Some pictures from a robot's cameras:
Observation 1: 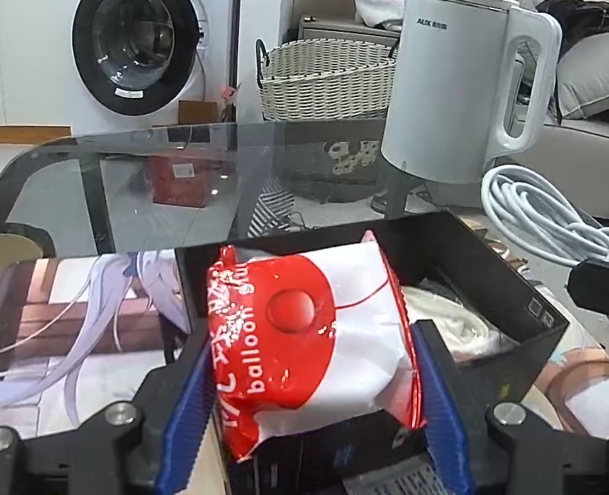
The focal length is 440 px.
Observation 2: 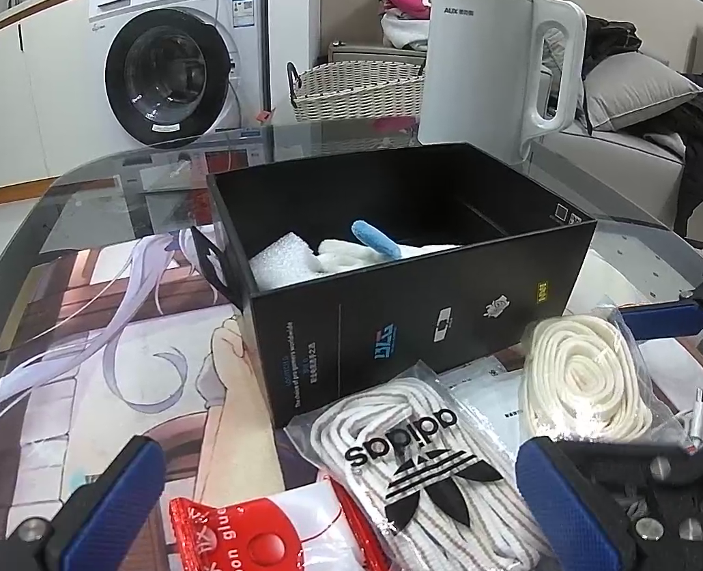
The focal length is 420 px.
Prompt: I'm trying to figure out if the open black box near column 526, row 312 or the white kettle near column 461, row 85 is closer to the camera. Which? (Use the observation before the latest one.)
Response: The open black box

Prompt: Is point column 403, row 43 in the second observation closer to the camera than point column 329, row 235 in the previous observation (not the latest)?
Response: Nope

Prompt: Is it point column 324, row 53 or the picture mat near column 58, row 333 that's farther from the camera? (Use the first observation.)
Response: Point column 324, row 53

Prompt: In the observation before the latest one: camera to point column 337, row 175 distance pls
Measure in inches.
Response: 19.6in

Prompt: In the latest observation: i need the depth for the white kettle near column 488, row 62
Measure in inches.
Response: 15.8in

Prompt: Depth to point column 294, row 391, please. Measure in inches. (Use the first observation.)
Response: 3.8in

